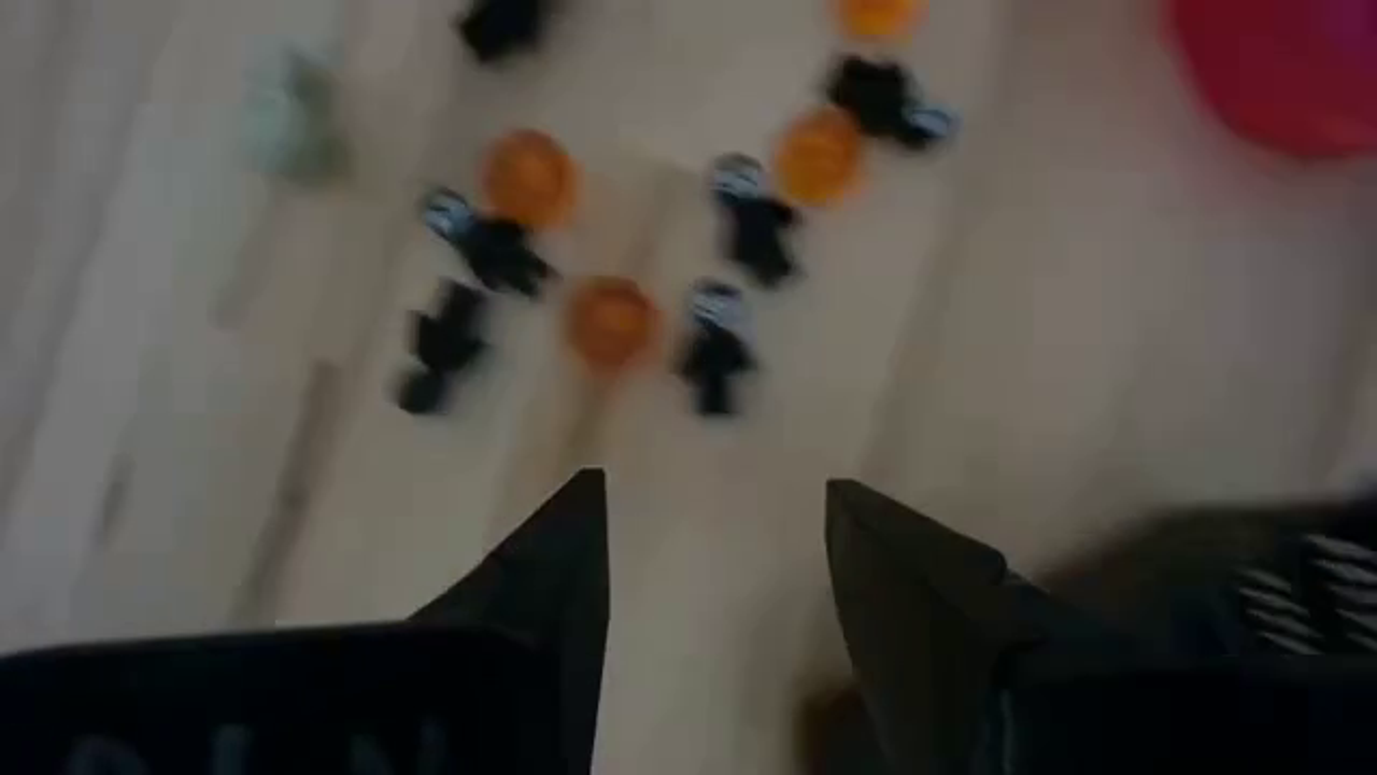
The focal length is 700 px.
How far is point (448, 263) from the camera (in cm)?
18.1
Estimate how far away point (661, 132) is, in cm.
18.6
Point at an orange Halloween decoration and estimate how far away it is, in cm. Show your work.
Position in the image: (528, 175)
Endpoints: (530, 130), (530, 227)
Span in the image = 227 − 130 = 97 px
Physical span ≈ 2.6 cm
Distance = focal length × physical span ÷ span in the image = 700 × 2.6 ÷ 97 = 18.8 cm
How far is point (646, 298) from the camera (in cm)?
18.6
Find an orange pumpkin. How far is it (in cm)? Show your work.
Position in the image: (614, 315)
Endpoints: (576, 290), (640, 354)
Span in the image = √((640 − 576)² + (354 − 290)²) = 91 px
Physical span ≈ 2.4 cm
Distance = focal length × physical span ÷ span in the image = 700 × 2.4 ÷ 91 = 18.5 cm
